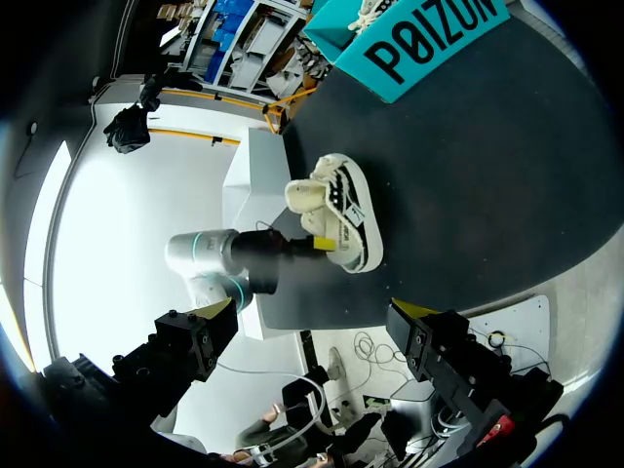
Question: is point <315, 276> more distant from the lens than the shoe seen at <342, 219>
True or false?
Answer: true

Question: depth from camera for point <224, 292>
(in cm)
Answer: 37.6 cm or so.

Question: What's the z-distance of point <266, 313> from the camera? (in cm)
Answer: Looks like 76.8 cm.

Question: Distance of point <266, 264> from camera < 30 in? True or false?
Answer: true

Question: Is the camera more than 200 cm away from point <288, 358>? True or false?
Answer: false

